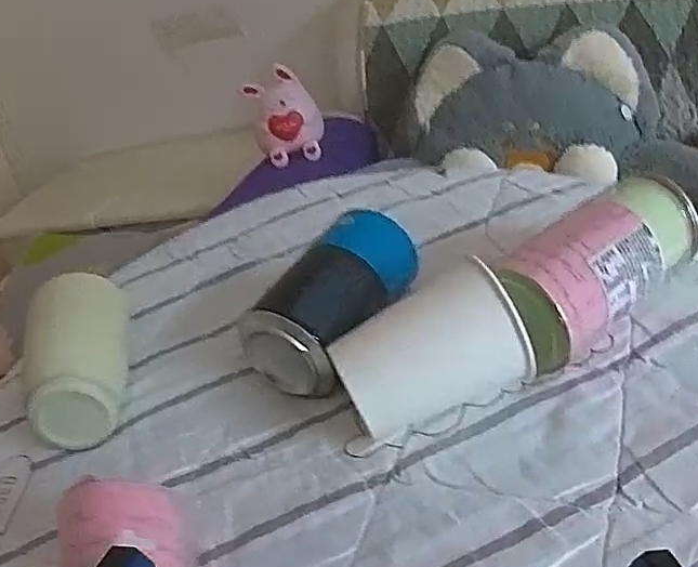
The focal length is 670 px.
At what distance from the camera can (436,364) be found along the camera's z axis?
0.31 meters

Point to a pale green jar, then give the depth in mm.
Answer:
(78, 359), 379 mm

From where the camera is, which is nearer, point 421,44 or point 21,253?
point 421,44

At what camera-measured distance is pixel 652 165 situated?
2.840 ft

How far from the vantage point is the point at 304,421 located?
363mm

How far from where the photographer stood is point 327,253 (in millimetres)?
390

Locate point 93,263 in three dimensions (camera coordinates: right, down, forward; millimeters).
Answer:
(-513, -51, 1281)

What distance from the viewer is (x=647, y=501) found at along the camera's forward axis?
0.845 feet

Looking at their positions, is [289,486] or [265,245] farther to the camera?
[265,245]

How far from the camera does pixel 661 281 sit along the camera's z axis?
0.36 metres

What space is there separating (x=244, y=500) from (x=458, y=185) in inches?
13.28

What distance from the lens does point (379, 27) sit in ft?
3.82

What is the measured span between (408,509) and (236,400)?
14.3cm

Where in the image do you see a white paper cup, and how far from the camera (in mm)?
(436, 344), 313 mm

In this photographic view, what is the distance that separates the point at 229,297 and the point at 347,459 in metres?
0.20

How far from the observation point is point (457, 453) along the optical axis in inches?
12.34

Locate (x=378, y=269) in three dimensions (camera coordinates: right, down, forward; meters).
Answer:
(0.017, -0.008, 0.393)

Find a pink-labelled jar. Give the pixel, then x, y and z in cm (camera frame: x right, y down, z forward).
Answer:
(596, 267), at (12.5, -1.0, 32.4)

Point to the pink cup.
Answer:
(121,533)

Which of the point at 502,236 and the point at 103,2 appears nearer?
the point at 502,236

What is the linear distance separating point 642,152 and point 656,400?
2.293ft
